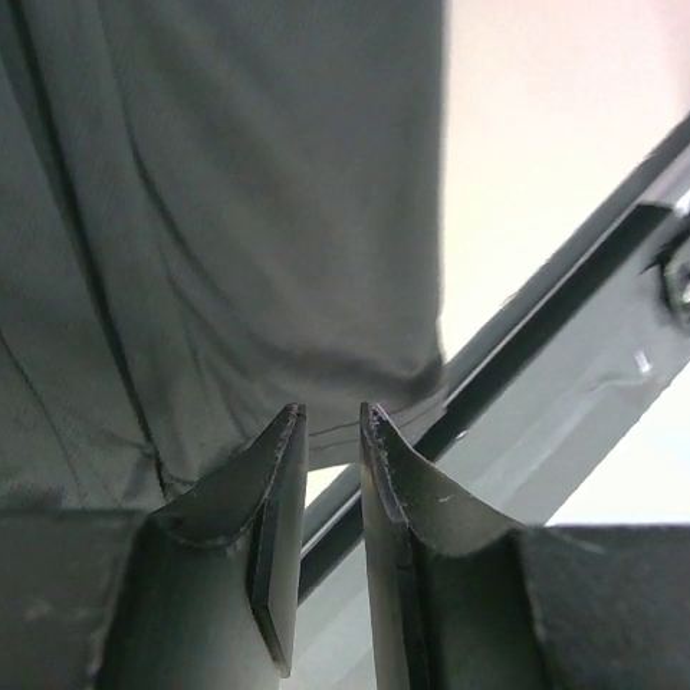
> Pulling the black cloth at (x=150, y=216) to centre it in the picture: is the trailing edge its left or right side?
Left.
> Which side of the metal rail at (x=580, y=331) do I put my fingers on to slide it farther from the gripper, left or right, in the camera view?
Left.
